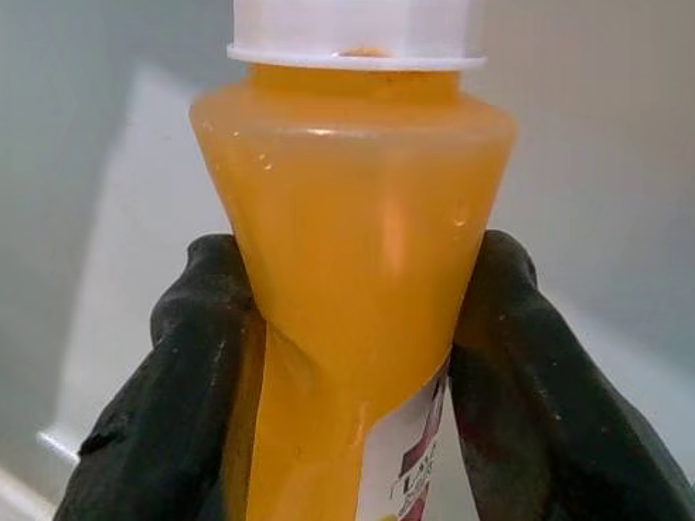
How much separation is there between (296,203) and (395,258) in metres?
0.014

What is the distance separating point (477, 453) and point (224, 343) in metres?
0.040

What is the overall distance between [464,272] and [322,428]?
31 mm

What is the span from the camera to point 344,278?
0.234 ft

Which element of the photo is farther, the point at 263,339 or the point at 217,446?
the point at 263,339

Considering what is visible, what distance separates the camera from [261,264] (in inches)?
2.92

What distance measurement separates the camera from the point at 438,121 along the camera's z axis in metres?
0.068

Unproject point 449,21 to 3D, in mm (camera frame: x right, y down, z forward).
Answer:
(12, -28, 67)

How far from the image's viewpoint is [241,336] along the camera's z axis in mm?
68

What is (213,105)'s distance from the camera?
0.071m

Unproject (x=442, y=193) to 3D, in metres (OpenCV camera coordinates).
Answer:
(0.011, -0.008, 0.070)

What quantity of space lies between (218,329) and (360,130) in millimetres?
28

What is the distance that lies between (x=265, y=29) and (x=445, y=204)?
3.0 cm

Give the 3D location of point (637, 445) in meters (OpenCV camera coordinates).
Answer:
(0.030, 0.019, 0.061)

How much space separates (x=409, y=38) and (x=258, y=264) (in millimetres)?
33

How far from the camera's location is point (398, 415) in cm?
8.8

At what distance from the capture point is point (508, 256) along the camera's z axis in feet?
0.274

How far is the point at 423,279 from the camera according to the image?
7.5cm

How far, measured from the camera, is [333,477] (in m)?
0.092
